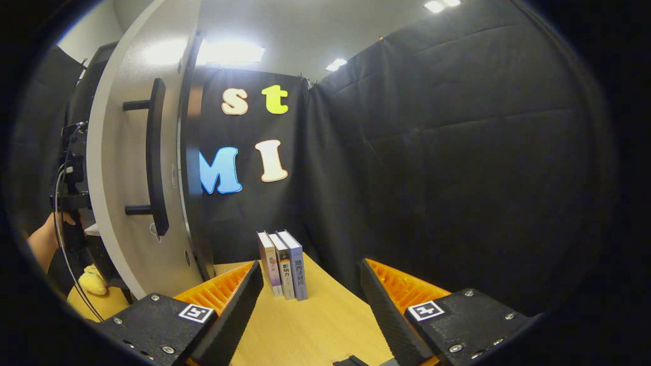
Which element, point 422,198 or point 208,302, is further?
point 422,198

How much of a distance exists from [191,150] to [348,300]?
0.664 meters

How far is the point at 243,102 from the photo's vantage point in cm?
100.3

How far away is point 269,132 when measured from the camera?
106.9 centimetres

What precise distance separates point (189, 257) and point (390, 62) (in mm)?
988

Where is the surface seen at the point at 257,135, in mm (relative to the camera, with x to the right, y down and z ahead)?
(-370, -296, 1034)

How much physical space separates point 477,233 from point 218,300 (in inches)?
25.88

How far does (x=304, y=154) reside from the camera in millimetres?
1130

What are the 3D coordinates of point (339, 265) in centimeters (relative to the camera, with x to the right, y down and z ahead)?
(7.7, 48.1, 96.2)

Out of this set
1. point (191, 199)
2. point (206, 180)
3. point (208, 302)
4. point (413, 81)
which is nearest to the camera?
point (208, 302)

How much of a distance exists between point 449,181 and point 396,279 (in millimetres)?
567

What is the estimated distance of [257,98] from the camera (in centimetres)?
105.1

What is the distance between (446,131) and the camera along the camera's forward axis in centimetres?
53.9

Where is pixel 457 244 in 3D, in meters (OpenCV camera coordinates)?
(0.430, 0.230, 0.527)

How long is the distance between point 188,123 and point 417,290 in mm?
501

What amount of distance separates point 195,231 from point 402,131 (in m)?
0.741

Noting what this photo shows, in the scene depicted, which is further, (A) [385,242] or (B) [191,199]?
(A) [385,242]

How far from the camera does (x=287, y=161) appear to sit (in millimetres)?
1097

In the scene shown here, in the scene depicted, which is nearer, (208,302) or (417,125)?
(208,302)

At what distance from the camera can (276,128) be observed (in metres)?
1.094

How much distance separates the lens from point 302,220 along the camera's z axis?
1.097 m

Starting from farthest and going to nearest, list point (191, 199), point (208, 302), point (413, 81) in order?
point (413, 81) → point (191, 199) → point (208, 302)

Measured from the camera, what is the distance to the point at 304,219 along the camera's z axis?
1.113m
